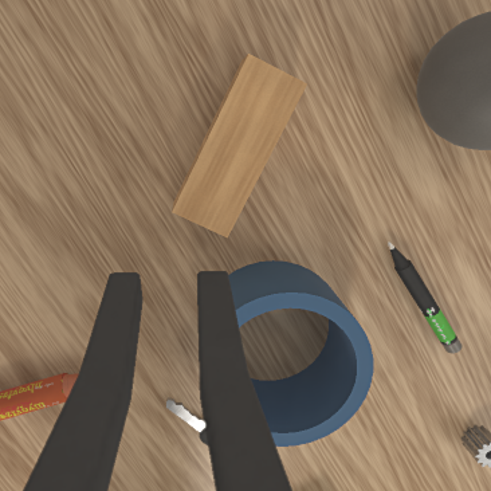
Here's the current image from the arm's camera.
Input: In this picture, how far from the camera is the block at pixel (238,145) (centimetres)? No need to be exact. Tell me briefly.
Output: The block at pixel (238,145) sits about 23 cm away.
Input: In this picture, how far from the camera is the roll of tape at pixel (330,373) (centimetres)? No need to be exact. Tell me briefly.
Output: The roll of tape at pixel (330,373) sits about 26 cm away.
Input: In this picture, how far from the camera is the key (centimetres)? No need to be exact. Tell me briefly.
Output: The key sits about 29 cm away.
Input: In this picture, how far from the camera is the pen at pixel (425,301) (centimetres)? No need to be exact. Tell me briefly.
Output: The pen at pixel (425,301) sits about 26 cm away.
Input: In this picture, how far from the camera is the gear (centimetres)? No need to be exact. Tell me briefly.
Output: The gear sits about 28 cm away.
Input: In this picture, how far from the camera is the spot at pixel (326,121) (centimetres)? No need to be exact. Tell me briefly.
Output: The spot at pixel (326,121) sits about 25 cm away.
